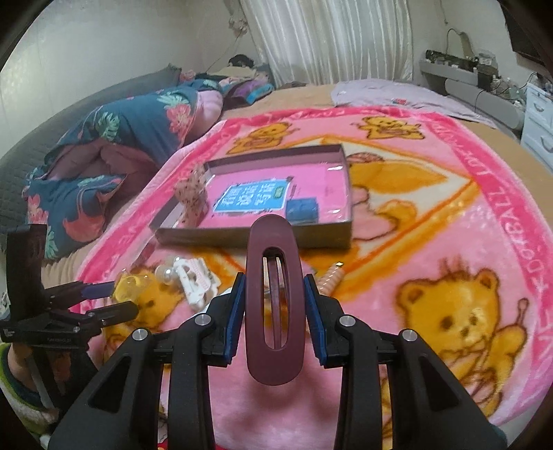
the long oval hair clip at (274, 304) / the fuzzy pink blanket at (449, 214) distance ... 28.2 cm.
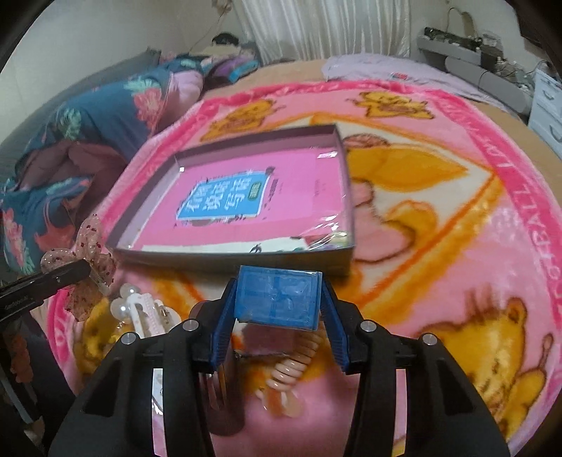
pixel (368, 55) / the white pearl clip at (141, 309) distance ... 182.8 cm.
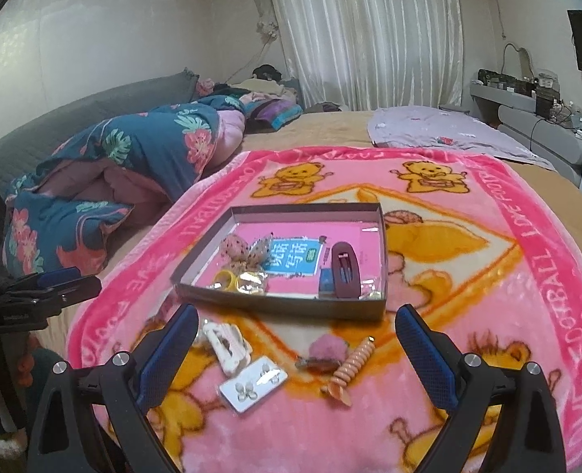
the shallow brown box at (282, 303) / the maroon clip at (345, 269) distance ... 9.1 cm.
